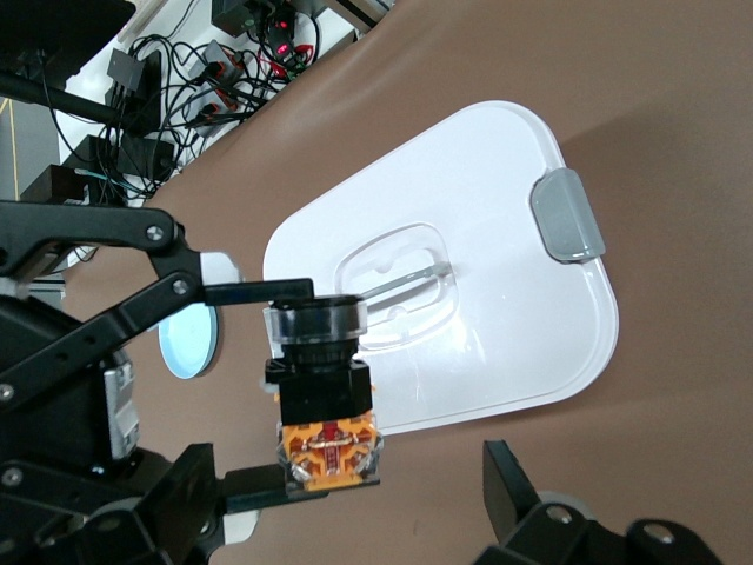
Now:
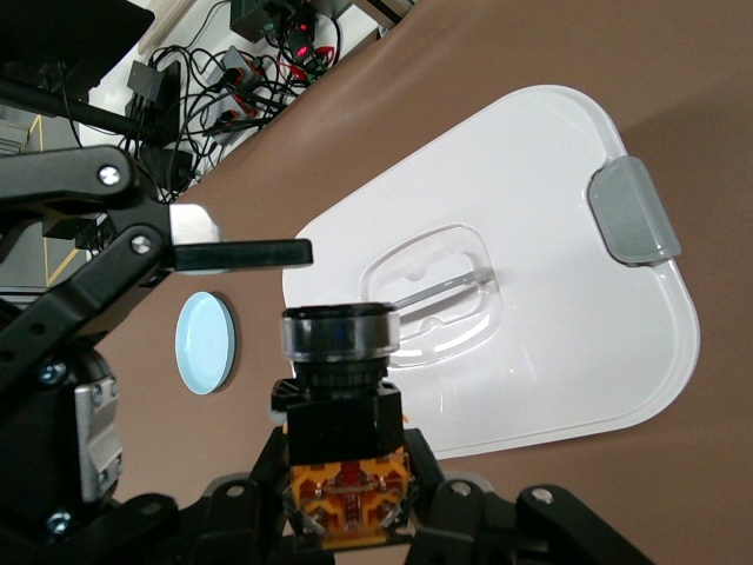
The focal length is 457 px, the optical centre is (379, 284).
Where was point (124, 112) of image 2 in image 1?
[104, 100]
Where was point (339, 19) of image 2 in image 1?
[318, 18]
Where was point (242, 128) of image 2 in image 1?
[224, 122]
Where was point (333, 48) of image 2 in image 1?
[312, 47]
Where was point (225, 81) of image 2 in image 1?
[206, 75]
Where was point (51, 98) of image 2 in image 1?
[30, 86]
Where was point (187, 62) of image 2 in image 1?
[168, 53]
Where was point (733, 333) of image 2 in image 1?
[661, 321]
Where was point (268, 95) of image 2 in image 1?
[249, 90]
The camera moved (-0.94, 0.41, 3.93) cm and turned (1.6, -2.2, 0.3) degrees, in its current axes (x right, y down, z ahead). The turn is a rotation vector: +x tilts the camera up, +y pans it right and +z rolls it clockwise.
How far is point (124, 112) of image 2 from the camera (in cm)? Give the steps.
Match in image 1: (104, 100)
Lens distortion: small
Corrected for the turn = (104, 100) rotated by (-1.6, 2.2, -0.3) degrees = (129, 120)
Shift in y = 120 − 112 = 8 px, too small to triangulate
Estimated depth ≈ 109.2 cm
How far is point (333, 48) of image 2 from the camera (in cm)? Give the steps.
Match in image 1: (312, 47)
Lens distortion: small
Corrected for the turn = (312, 47) rotated by (-1.6, 2.2, -0.3) degrees = (329, 64)
Shift in y = 64 − 48 = 16 px
Pixels from centre = 64 − 284 = -220 px
Depth = (focal length × move down − pixels from centre × move ahead) ÷ shift = (457 × 0.41 − (-220) × 3.93) ÷ 16 = (187.37 − (-864.6)) ÷ 16 = 1051.97 ÷ 16 = 65.7 cm
